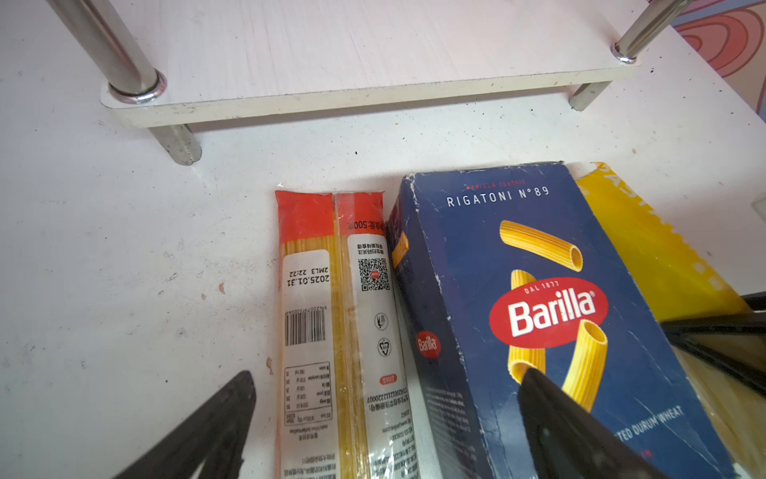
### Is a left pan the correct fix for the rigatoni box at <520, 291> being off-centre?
no

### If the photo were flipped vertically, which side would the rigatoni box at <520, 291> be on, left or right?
right

